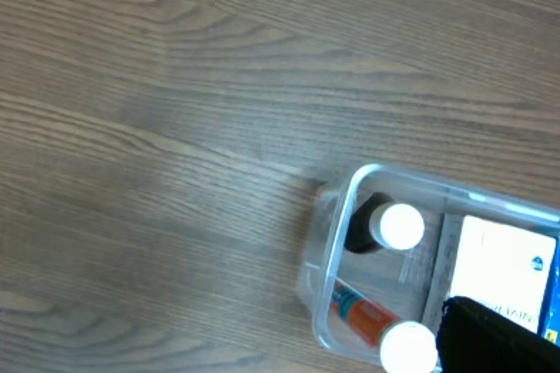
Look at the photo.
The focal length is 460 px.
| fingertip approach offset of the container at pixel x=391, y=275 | 25 centimetres |
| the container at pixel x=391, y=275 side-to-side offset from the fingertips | Right by 16 centimetres |
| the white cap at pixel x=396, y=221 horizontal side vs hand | Right |
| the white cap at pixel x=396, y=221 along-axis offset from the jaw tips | 18 centimetres |
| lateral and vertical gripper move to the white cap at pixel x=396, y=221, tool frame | Right by 12 centimetres; down by 10 centimetres |
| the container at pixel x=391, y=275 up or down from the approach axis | Down |
